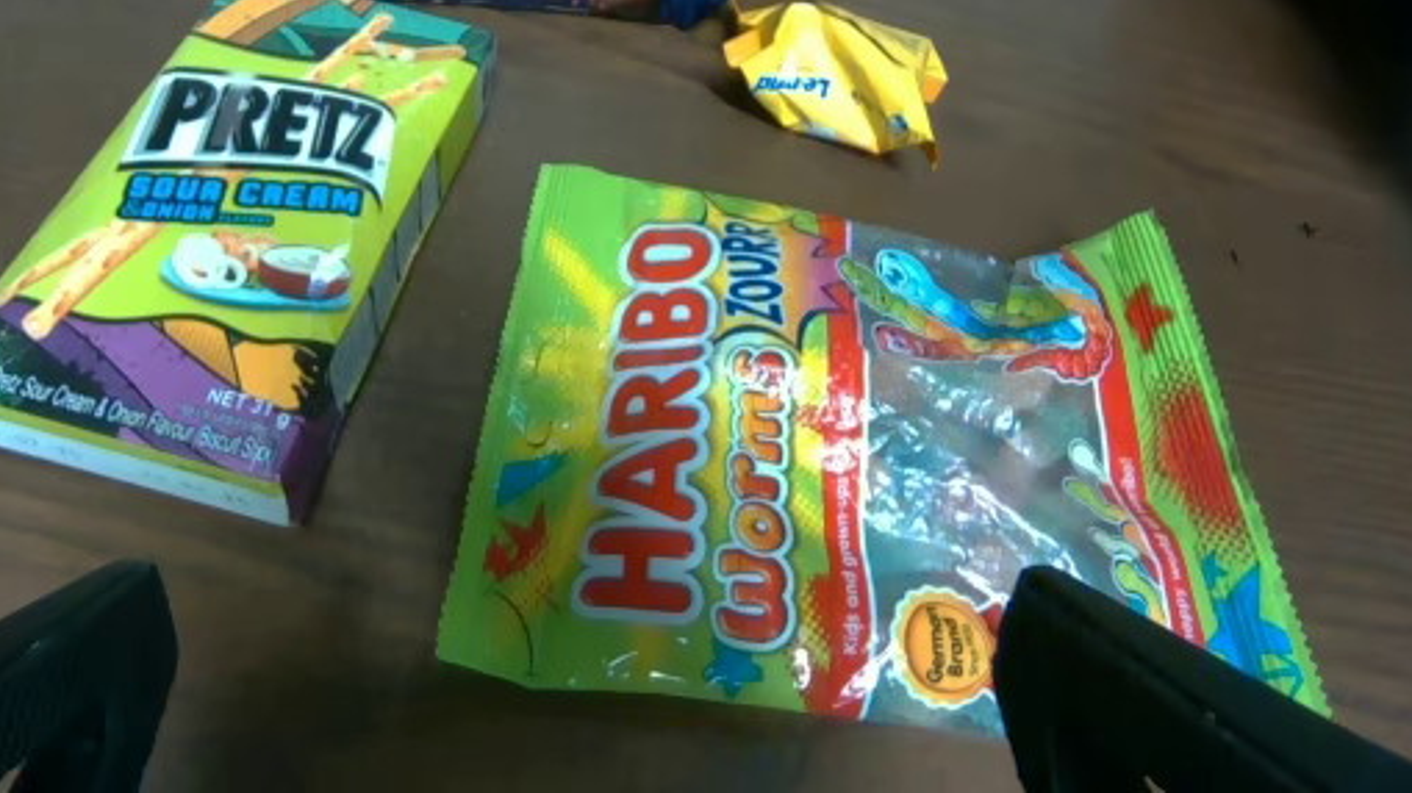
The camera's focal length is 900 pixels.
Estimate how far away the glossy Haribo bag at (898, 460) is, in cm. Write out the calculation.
True size: about 18.3 cm
Edge pixels: (486, 425), (1252, 491)
Size in pixels = sqrt((1252 - 486)^2 + (491 - 425)^2) = 769 px
Distance = focal length * true size / size in pixels = 900 * 18.3 / 769 = 21.4 cm
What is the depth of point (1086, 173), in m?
0.305
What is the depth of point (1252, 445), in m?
0.250
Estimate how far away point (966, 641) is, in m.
0.191
